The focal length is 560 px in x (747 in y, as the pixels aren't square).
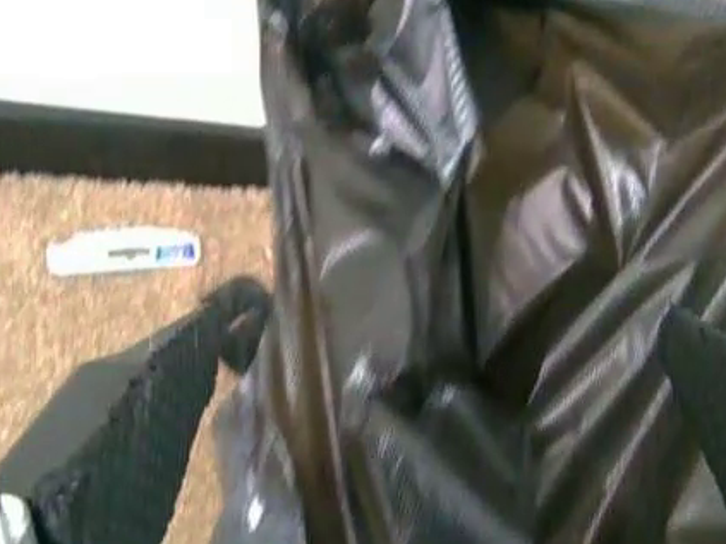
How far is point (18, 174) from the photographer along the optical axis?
16.84 inches

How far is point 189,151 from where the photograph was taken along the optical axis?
1.520 feet

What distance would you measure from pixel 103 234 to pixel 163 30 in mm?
126

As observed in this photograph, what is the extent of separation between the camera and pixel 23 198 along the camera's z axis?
422mm

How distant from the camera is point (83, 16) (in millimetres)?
370

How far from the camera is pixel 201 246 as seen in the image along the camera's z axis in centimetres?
46.4

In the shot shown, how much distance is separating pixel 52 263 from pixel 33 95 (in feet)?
0.284

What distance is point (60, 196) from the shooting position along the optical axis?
434 millimetres

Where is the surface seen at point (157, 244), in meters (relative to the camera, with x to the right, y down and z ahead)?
(-0.160, -0.015, 0.449)

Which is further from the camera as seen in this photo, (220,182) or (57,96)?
(220,182)

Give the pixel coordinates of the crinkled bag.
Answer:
(534, 340)

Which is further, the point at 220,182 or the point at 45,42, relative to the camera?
the point at 220,182

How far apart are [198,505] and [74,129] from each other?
222mm

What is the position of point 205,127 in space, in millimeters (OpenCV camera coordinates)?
(-124, -85, 457)

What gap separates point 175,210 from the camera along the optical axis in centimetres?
46.8

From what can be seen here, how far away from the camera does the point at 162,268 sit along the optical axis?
44.3cm

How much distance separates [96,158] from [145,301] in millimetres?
91
